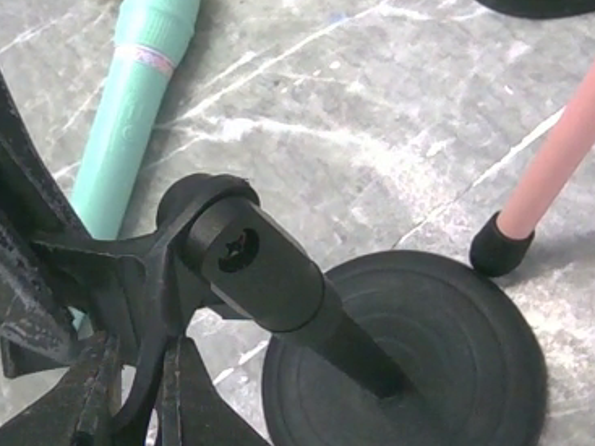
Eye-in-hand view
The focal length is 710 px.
With the spot at pixel (88, 403) as zero, what's the depth of the spot at pixel (102, 289)? Round it.
=> 0.05 m.
How far off is the spot at pixel (62, 132) from whoever took this picture? Round it.
=> 0.45 m.
For this image, determine the depth of the spot at pixel (354, 334). Round it.
=> 0.24 m.
How far back from the lens is the spot at pixel (140, 341)? Round it.
=> 0.14 m.
